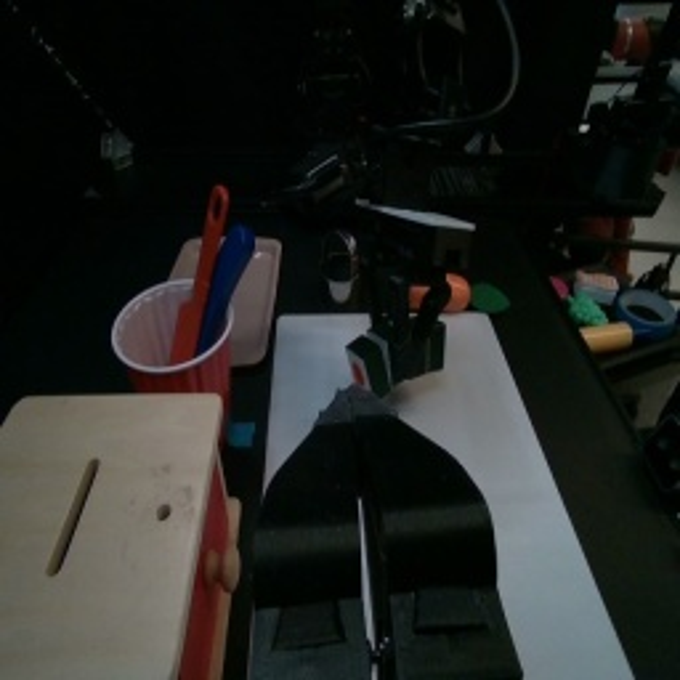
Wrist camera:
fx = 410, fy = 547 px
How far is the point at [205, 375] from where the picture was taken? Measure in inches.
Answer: 13.0 in
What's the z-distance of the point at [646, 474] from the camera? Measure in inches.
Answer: 15.3 in
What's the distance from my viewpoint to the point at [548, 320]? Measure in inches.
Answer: 20.9 in
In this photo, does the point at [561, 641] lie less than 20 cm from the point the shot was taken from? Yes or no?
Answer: no
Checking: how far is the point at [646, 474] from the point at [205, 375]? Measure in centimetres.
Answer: 41.4 cm
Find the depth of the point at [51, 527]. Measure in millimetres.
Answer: 231 mm
